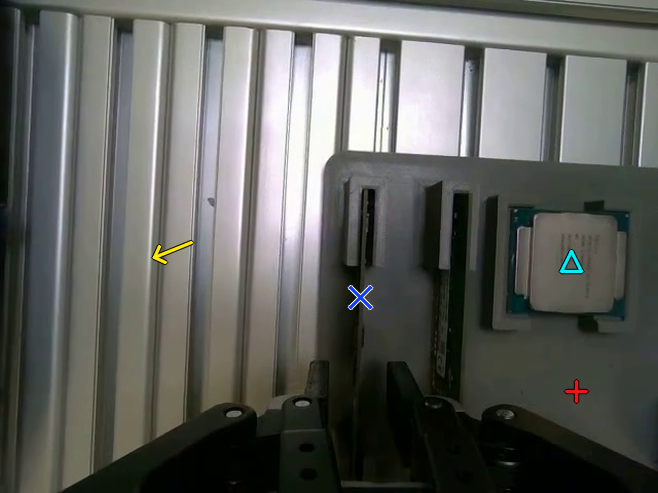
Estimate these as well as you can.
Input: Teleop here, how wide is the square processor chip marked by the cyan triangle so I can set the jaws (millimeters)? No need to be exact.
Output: 51 mm
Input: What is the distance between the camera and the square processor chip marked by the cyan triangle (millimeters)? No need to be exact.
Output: 170 mm
